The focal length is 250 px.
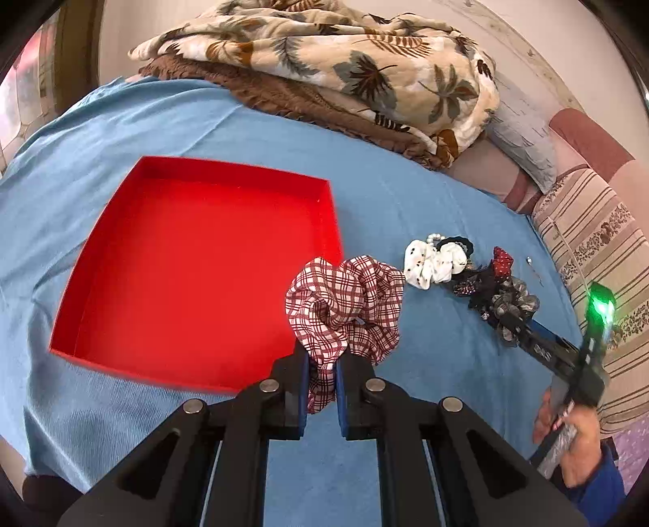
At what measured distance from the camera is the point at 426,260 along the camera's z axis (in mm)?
275

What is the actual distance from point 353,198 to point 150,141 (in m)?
0.341

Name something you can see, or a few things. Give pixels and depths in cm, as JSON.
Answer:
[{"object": "folded leaf-print blanket", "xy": [344, 61], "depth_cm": 35.3}, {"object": "red tray", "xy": [194, 263], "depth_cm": 20.9}, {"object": "red-and-white plaid scrunchie", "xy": [344, 304], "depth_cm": 10.5}]

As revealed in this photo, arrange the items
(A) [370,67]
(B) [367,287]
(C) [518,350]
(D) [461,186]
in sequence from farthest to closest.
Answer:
1. (D) [461,186]
2. (A) [370,67]
3. (C) [518,350]
4. (B) [367,287]

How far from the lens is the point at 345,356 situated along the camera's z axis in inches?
3.81

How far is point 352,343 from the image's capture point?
4.27 inches

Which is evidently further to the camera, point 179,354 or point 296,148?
point 296,148

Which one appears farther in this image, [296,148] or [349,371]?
[296,148]

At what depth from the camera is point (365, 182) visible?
0.387 m

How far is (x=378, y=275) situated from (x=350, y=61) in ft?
1.546

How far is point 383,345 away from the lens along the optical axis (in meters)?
0.120

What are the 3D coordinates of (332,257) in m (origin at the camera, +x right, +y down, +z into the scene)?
(0.010, -0.014, 0.240)

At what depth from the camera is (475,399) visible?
0.221 metres

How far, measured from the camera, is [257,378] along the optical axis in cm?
17.4

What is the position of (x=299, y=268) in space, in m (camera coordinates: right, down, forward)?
(-0.022, -0.003, 0.246)

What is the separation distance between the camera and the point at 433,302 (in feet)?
0.940

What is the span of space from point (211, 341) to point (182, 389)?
1.82 inches
